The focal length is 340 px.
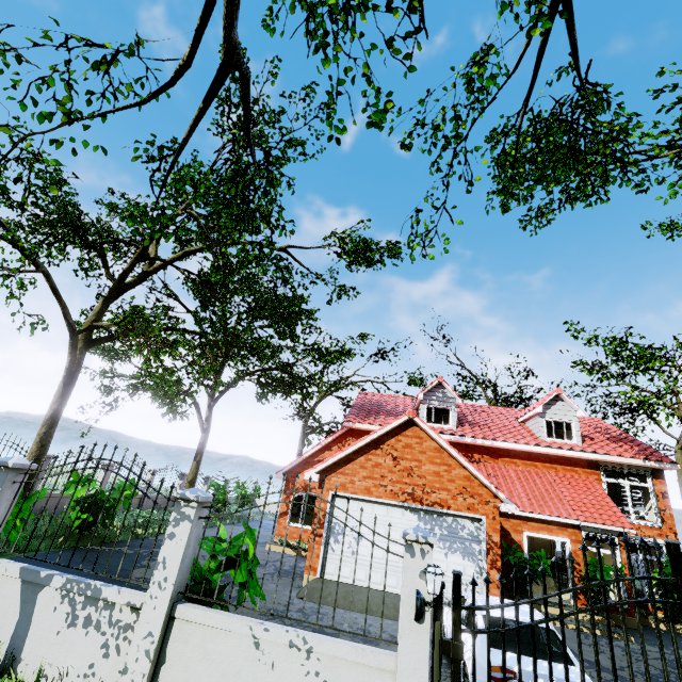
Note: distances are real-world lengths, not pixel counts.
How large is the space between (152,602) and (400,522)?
28.2 feet

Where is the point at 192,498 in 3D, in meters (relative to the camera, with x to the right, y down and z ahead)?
(-2.14, 2.27, 4.92)

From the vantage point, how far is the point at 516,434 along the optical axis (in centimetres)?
1777

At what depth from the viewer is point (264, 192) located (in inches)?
271

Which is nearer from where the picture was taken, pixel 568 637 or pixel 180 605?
pixel 180 605

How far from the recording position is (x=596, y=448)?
16.6 metres

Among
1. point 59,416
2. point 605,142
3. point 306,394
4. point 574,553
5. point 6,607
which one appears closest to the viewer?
point 6,607

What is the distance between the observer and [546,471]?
653 inches

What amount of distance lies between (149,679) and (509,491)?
49.3 ft

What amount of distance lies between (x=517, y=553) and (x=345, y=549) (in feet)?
22.0

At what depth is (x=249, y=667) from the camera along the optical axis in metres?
4.16

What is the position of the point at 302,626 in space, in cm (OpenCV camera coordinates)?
(-89, 653, 781)

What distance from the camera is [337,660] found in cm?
409

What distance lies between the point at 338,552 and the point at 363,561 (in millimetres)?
863

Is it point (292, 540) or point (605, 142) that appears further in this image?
point (292, 540)

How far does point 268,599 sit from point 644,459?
57.3ft

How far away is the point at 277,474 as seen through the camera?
17.8 m

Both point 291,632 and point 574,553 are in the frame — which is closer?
point 291,632

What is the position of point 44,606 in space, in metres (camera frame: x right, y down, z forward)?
(-4.10, 3.67, 4.71)

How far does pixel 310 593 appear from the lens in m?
9.96

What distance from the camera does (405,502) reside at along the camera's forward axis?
37.7 feet

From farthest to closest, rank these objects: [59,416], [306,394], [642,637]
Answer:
[306,394], [59,416], [642,637]

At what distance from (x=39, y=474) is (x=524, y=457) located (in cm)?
2079
